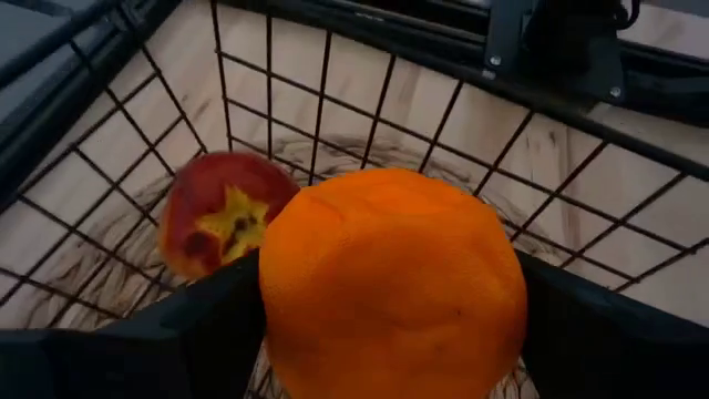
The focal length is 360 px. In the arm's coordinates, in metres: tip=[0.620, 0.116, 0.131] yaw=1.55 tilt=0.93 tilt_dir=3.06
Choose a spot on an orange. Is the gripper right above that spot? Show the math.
Orange: pixel (394, 293)
Where the gripper would land: (390, 265)
Offset right in the image: about -0.003 m
Offset up in the image: about -0.016 m
Image right, in the arm's axes = (cos(yaw), sin(yaw)) = (cos(1.55), sin(1.55)) = (0.021, 1.000)
Image up, in the arm's axes = (-sin(yaw), cos(yaw)) = (-1.000, 0.021)
Move = offset right * image right + offset up * image up = -0.003 * (0.021, 1.000) + (-0.016) * (-1.000, 0.021) = (0.016, -0.003) m
New position = tip + move = (0.620, 0.116) + (0.016, -0.003) = (0.636, 0.113) m
Length of the move = sqrt(0.016^2 + (-0.003)^2) = 0.016 m
Lined up (within 0.02 m)? 0.016 < 0.02, so yes
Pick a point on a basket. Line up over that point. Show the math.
Basket: pixel (594, 187)
Where the gripper would land: (390, 265)
Offset right in the image: about 0.187 m
Offset up in the image: about 0.121 m
Image right, in the arm's axes = (cos(yaw), sin(yaw)) = (cos(1.55), sin(1.55)) = (0.021, 1.000)
Image up, in the arm's axes = (-sin(yaw), cos(yaw)) = (-1.000, 0.021)
Move = offset right * image right + offset up * image up = 0.187 * (0.021, 1.000) + 0.121 * (-1.000, 0.021) = (-0.117, 0.190) m
New position = tip + move = (0.620, 0.116) + (-0.117, 0.190) = (0.503, 0.306) m
Length of the move = sqrt((-0.117)^2 + 0.190^2) = 0.223 m
Lined up before the move (within 0.02 m)? 0.223 >= 0.02, so no
